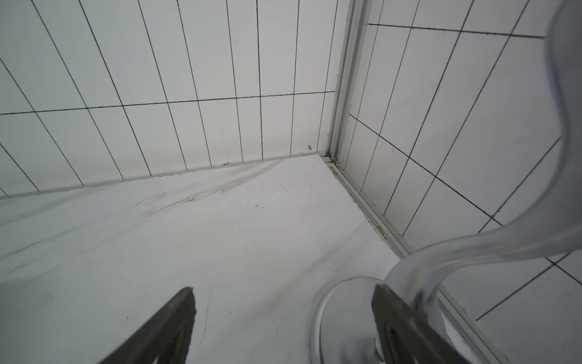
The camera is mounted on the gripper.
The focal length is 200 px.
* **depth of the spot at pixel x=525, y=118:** 8.2 inches
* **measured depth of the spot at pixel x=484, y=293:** 10.2 inches
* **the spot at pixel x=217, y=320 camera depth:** 9.4 inches
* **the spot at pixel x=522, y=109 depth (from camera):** 8.2 inches
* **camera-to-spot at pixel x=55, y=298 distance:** 9.9 inches
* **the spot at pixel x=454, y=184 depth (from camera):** 11.2 inches
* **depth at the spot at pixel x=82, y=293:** 10.1 inches
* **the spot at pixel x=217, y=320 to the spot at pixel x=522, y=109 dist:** 15.5 inches
